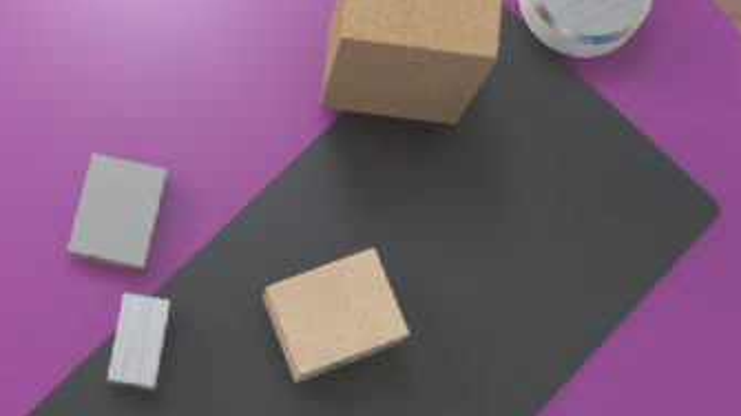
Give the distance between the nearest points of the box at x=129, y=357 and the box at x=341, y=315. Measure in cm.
Around 6 cm

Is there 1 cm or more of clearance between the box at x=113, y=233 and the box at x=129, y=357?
Yes

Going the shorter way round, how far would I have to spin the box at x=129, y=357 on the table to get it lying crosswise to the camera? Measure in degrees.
Around 82 degrees

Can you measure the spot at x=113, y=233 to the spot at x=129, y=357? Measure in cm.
Around 8 cm

